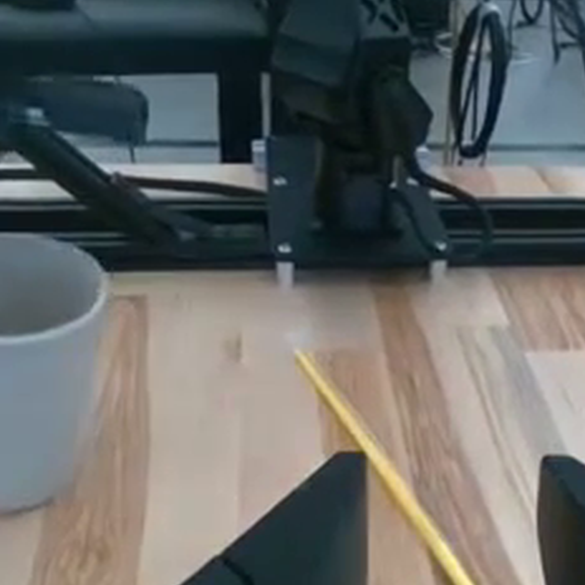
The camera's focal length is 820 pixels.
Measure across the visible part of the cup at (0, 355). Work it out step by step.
Actual span ≈ 12.7 cm
Endpoints: (0, 235), (0, 510)
Span in the image = 510 − 235 = 275 px
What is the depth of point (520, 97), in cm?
371.9
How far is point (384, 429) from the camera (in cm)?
44.5
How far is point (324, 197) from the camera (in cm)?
57.6
